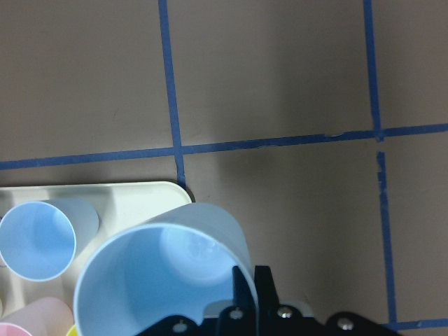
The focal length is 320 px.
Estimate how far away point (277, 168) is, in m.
0.37
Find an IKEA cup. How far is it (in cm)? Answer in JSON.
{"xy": [44, 234], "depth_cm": 33.8}
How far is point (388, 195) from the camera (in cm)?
37.1
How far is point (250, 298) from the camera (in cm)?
13.0
